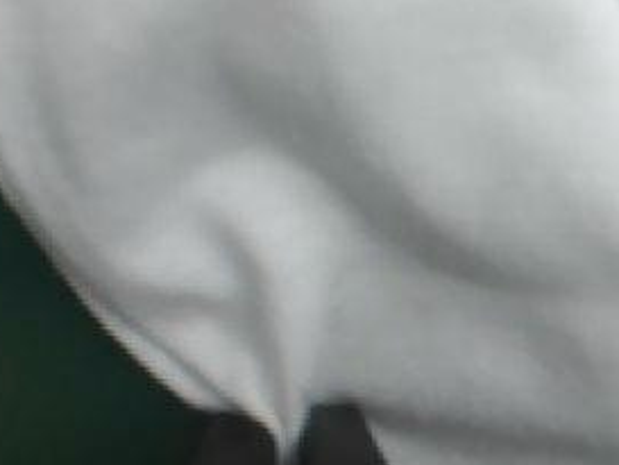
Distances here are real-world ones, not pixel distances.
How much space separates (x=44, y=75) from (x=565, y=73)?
0.04 meters

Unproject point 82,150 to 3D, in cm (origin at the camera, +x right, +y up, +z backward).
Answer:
(-2.0, 0.7, -9.9)

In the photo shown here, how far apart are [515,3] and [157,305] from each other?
4.3 cm

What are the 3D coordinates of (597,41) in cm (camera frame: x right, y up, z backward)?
(2.5, 1.7, -9.7)

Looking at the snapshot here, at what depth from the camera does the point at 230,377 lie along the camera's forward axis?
0.363 ft

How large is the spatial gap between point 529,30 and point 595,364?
34 millimetres

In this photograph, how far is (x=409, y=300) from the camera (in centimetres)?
11.0

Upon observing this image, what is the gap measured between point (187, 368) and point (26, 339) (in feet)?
0.05

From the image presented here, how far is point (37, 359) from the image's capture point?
0.358ft

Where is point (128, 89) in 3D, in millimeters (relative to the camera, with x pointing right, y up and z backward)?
(-16, 12, -97)

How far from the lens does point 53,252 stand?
0.10 meters

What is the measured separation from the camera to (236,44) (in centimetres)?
9.6

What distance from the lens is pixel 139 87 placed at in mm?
97

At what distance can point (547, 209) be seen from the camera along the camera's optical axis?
0.334ft

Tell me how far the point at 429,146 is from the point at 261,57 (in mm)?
17

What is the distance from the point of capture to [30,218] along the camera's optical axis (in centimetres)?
10.2

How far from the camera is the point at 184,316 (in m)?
0.11
